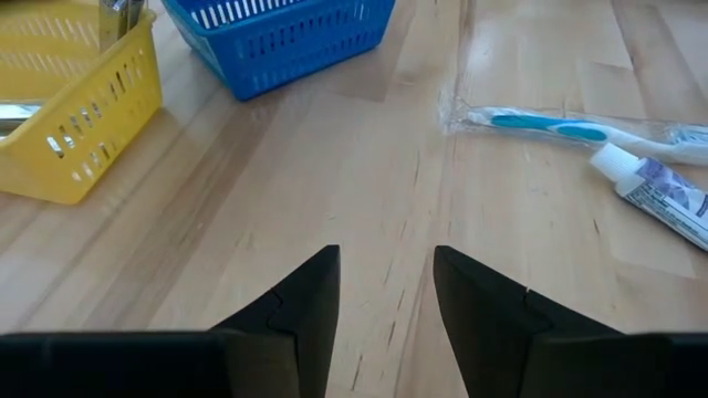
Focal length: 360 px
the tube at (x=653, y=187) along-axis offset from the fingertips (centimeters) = 8.6
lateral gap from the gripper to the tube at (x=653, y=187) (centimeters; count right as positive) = 14.9
